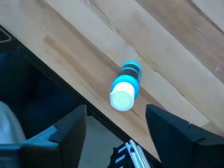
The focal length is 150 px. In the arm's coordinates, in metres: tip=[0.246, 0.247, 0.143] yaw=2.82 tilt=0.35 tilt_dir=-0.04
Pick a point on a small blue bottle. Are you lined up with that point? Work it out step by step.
Small blue bottle: pixel (125, 87)
Where the gripper would land: (143, 57)
Error right in the picture ≈ -0.008 m
Error up in the picture ≈ -0.011 m
Picture right, in the arm's axes = (cos(yaw), sin(yaw)) = (cos(2.82), sin(2.82)) = (-0.949, 0.316)
Picture up, in the arm's axes = (-sin(yaw), cos(yaw)) = (-0.316, -0.949)
Move = error right · picture right + error up · picture up = -0.008 · (-0.949, 0.316) + (-0.011) · (-0.316, -0.949) = (0.011, 0.008) m
Goal = tip + move = (0.246, 0.247) + (0.011, 0.008) = (0.257, 0.255) m
Length of the move = √(0.011² + 0.008²) = 0.014 m
Lined up (within 0.02 m)? 0.014 < 0.02, so yes
